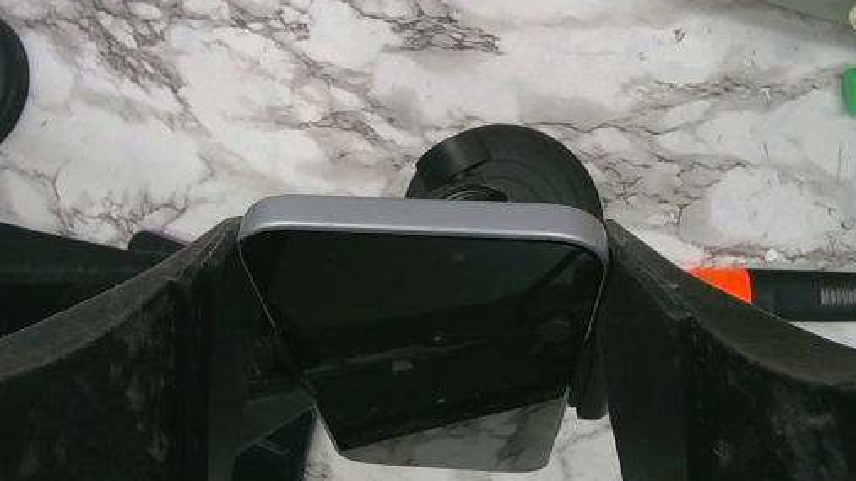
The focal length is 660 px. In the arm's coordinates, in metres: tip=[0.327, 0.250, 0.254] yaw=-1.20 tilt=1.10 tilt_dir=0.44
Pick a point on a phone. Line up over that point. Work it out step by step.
Phone: pixel (429, 318)
Going straight down, the gripper lands at: (424, 236)
Gap right in the image ≈ 0.002 m
Gap up in the image ≈ -0.018 m
Image right, in the arm's axes = (cos(yaw), sin(yaw)) = (cos(-1.20), sin(-1.20)) = (0.362, -0.932)
Image up, in the arm's axes = (-sin(yaw), cos(yaw)) = (0.932, 0.362)
Move = gap right × image right + gap up × image up = 0.002 × (0.362, -0.932) + (-0.018) × (0.932, 0.362) = (-0.016, -0.008) m
New position = tip + move = (0.327, 0.250) + (-0.016, -0.008) = (0.311, 0.242) m
Distance to move = √((-0.016)² + (-0.008)²) = 0.018 m
Already lined up (within 0.02 m)? 0.018 < 0.02, so yes
